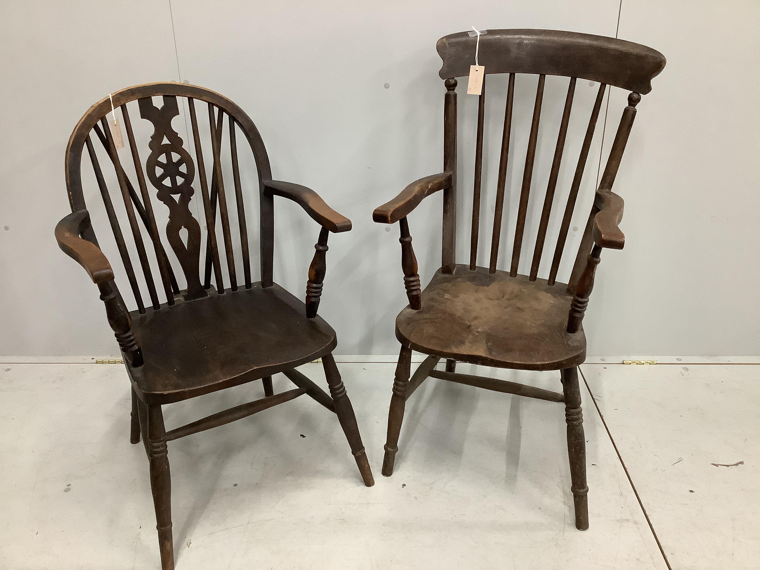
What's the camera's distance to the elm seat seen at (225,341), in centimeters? 159.4 cm
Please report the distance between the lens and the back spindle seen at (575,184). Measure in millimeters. 1736 mm
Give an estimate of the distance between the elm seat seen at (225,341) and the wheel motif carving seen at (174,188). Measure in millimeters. 411 mm
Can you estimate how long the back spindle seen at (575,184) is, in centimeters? 50.2 cm
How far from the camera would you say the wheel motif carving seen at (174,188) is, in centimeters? 172.5 cm
